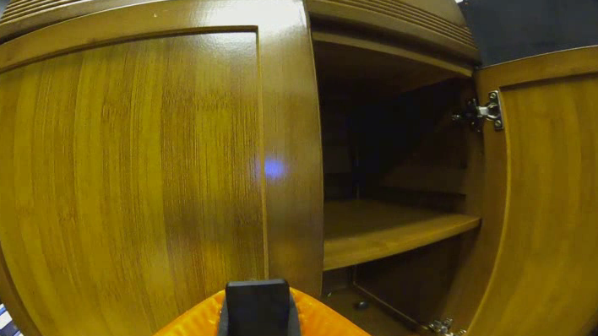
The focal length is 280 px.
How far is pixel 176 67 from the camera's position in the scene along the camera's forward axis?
14.0 centimetres

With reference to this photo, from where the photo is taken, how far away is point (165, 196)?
5.58 inches

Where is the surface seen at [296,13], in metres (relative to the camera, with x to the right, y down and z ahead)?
(0.003, -0.117, 0.155)

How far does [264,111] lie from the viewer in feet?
0.502

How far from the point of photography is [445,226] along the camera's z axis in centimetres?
27.3

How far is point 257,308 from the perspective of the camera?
11.6 centimetres

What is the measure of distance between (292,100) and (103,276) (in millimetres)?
179

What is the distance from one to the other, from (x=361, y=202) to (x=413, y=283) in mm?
203

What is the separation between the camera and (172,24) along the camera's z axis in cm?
13.8

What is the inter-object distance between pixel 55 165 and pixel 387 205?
17.86 inches

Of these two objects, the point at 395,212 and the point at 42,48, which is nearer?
the point at 42,48

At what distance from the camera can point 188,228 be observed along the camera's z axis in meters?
0.146

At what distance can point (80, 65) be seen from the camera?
12.1 cm

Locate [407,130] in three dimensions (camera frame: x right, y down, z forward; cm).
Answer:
(18.8, -7.2, 43.5)

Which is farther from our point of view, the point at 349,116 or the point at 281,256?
the point at 349,116

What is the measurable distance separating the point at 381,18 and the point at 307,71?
123mm

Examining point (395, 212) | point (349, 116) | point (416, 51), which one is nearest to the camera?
point (416, 51)

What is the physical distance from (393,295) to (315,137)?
18.19 inches

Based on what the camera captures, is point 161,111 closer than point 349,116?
Yes

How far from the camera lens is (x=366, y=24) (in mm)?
200

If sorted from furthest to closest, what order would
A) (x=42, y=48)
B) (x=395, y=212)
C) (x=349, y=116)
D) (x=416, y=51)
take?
(x=349, y=116)
(x=395, y=212)
(x=416, y=51)
(x=42, y=48)

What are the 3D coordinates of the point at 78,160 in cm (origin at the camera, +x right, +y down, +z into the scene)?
(-13.2, -0.6, 12.4)

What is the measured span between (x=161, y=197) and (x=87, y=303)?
0.377 ft
